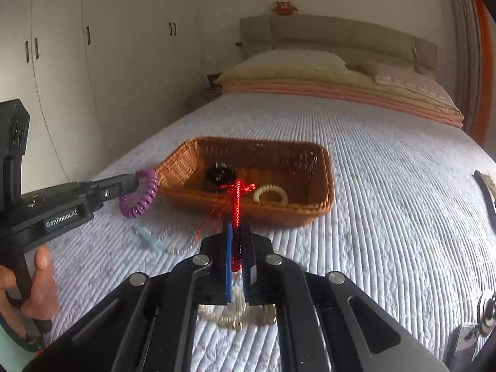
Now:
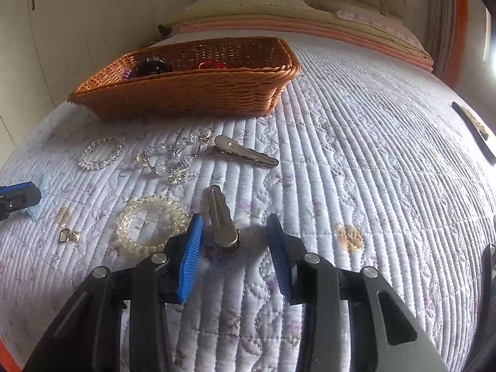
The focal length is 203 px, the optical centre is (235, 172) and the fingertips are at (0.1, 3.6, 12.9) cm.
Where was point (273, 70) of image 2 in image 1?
[314, 208]
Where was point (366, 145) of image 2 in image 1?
[373, 253]
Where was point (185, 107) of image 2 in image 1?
[246, 216]
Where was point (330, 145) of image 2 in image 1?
[346, 254]
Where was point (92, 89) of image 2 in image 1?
[171, 188]
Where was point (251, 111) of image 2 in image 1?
[294, 224]
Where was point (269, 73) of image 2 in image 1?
[310, 212]
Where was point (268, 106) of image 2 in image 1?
[307, 222]
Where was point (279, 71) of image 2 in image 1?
[318, 209]
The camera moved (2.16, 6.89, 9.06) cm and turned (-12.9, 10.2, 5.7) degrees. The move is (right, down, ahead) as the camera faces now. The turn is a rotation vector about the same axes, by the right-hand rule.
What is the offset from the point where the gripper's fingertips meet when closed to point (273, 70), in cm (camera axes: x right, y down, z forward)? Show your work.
Same point in image 1: (314, 208)
Lens distortion: too large to triangulate
Depth: about 15.4 cm
Right of the camera: about 3.2 cm
Down from the camera: about -8.7 cm
Offset = (right, down, depth) - fingertips = (3.2, -8.7, 15.4) - (0.1, 3.6, 12.9) = (3.1, -12.3, 2.5) cm
Is that point where the fingertips would close? no
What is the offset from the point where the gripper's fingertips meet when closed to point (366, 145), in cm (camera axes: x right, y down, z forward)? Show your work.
Same point in image 1: (373, 253)
Lens distortion: too large to triangulate
Depth: about 17.9 cm
Right of the camera: about 13.7 cm
Down from the camera: about -2.8 cm
Offset = (right, down, depth) - fingertips = (13.7, -2.8, 17.9) - (0.1, 3.6, 12.9) = (13.6, -6.4, 5.0) cm
Is that point where the fingertips would close? no
